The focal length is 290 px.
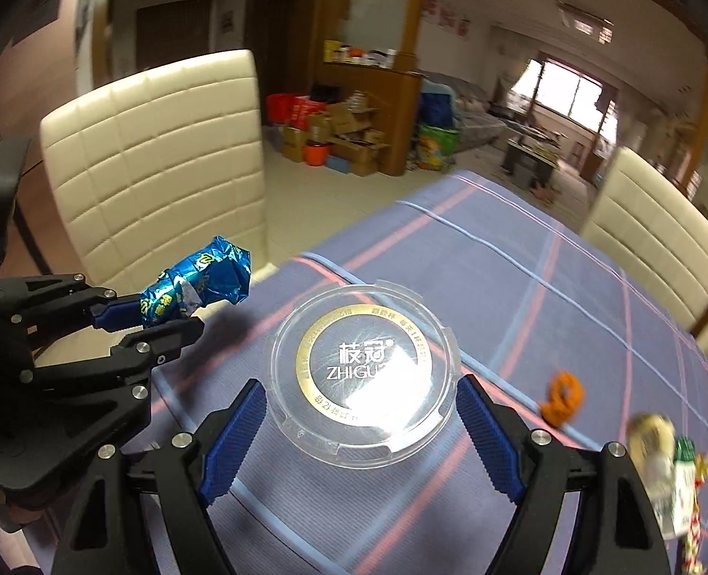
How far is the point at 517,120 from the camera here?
435.1 cm

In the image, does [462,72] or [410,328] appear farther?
[462,72]

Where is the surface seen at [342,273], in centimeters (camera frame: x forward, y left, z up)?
(26.1, 1.0, 1.3)

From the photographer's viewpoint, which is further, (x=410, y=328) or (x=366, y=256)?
(x=366, y=256)

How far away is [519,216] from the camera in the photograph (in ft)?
1.294

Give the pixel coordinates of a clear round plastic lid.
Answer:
(364, 374)

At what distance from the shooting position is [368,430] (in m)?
0.106

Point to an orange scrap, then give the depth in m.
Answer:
(563, 398), 0.168 m

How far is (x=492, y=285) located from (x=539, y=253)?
0.128m

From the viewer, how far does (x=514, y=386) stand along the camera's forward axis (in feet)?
0.635

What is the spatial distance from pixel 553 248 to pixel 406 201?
0.226m

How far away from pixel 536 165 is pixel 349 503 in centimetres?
334.2

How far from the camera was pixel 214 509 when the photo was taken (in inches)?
4.57

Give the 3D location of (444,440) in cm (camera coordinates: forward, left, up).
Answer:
(16.3, -5.9, -9.8)

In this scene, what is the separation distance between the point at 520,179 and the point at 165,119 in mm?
3235

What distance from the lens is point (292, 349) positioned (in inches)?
5.04

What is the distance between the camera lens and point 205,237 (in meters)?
0.526

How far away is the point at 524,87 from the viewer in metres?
3.942

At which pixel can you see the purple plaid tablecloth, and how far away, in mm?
[528, 284], 282 mm

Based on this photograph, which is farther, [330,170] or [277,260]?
[330,170]

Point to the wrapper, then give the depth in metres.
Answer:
(195, 288), 0.151 metres
